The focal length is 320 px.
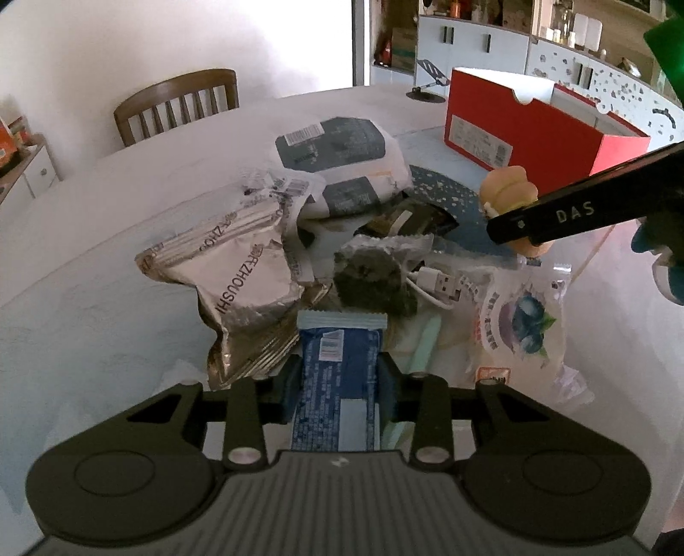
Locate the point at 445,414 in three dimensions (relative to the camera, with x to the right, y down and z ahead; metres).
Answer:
(0.027, 0.032, 0.078)

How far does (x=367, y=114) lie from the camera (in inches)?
18.31

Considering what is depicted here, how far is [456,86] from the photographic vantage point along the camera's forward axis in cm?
33.3

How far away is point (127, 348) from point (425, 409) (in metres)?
0.178

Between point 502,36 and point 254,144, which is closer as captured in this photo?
point 254,144

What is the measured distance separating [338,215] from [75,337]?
220mm

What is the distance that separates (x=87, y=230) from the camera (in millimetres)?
248

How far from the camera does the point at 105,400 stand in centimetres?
14.1

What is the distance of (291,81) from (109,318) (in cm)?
128.5

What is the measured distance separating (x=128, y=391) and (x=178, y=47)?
44.75 inches

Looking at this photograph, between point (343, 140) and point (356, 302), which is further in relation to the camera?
point (343, 140)

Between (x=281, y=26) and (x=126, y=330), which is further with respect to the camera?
(x=281, y=26)

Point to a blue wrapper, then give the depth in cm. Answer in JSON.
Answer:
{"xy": [336, 381], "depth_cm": 13.1}

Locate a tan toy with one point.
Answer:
(509, 193)

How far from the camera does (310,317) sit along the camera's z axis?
0.483 feet

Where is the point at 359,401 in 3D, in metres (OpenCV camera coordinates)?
(0.007, 0.045, 0.126)

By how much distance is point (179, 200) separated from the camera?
279 millimetres

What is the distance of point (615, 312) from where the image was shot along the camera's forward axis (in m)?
0.203

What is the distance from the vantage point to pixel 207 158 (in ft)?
1.127
